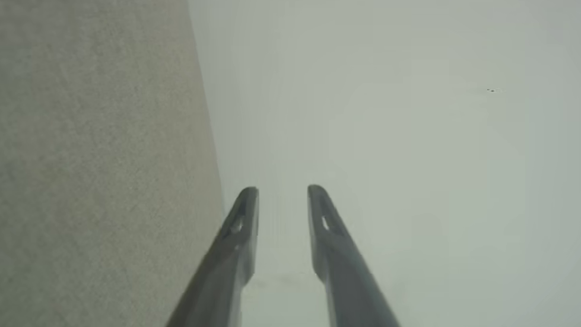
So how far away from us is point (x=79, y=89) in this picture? In camera coordinates, point (x=79, y=89) has a depth of 157 millimetres.
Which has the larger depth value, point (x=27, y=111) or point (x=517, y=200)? From the camera's viewpoint, the farther of point (x=27, y=111) and point (x=517, y=200) is point (x=517, y=200).
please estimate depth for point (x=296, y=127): The distance between the camera and point (x=296, y=127) comes out to 620 millimetres.
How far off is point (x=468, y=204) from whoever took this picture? Looking through the camera, point (x=468, y=204) is about 655 millimetres away.
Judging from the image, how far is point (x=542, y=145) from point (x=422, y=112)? Straight-line distance, point (x=542, y=145) to point (x=422, y=112): 278 millimetres.
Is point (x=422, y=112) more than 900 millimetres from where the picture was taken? no
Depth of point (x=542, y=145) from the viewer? From the viewpoint of this photo, point (x=542, y=145) is 596 millimetres away.
